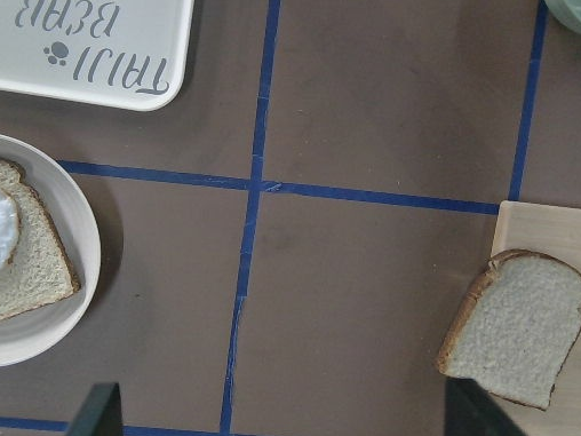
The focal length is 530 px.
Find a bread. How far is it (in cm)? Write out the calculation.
Location: (518, 323)
Endpoints: (463, 300), (570, 346)
Apparent size = √((570 − 463)² + (346 − 300)²) = 116 px
Real size ≈ 10.7 cm
Depth = focal length × real size ÷ apparent size = 530 × 10.7 ÷ 116 = 48.9 cm
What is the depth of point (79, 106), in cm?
45.3
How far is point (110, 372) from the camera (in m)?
0.482
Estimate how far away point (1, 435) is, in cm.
48.3
